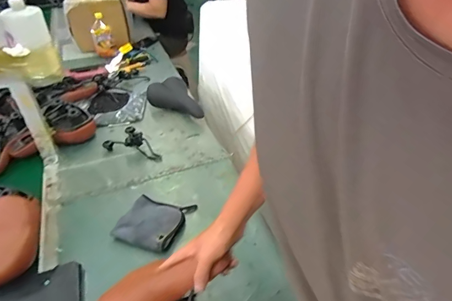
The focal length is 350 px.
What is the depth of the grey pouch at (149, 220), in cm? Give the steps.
Edges: (110, 234), (197, 206)
Real span ~ 23.7 cm
Span in the image = sqrt((197 - 110)**2 + (234 - 206)**2) = 91 px
Depth = focal length * real span / span in the image = 350 * 23.7 / 91 = 91.2 cm
